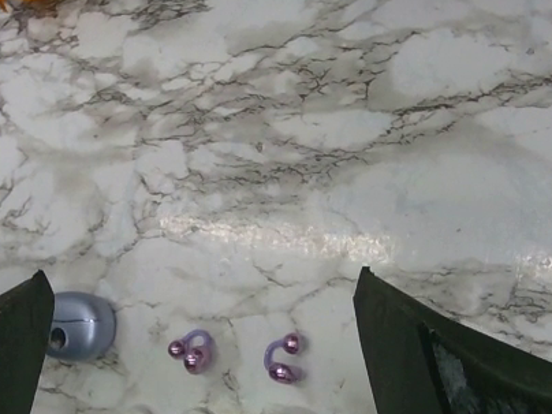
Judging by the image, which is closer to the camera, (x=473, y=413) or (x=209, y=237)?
(x=473, y=413)

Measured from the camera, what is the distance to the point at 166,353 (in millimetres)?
351

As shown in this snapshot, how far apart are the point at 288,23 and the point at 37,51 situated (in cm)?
23.0

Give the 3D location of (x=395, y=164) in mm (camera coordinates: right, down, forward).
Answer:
(69, -25, 324)

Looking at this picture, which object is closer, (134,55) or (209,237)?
(209,237)

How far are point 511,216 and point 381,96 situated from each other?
10.2 cm

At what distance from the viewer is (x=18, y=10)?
0.47 m

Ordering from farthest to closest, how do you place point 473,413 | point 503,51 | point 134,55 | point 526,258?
point 134,55 → point 503,51 → point 526,258 → point 473,413

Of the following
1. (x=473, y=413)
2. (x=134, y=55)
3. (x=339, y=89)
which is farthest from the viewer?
(x=134, y=55)

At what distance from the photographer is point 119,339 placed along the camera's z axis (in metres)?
0.36

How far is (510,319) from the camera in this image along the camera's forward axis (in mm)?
288

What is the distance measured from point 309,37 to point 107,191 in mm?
182

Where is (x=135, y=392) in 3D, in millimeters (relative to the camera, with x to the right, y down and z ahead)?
(-95, 126, 353)

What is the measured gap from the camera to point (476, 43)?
323 mm

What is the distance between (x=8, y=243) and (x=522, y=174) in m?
0.37

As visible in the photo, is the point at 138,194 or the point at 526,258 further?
the point at 138,194

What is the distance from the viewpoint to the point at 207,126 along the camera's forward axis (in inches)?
14.73

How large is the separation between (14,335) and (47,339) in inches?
0.98

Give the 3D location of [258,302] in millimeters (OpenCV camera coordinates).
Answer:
(-11, 60, 335)

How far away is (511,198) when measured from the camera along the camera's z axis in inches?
11.78

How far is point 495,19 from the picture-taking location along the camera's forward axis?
1.054ft

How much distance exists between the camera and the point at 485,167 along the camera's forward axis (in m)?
0.31

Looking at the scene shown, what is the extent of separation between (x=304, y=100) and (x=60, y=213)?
0.677 ft
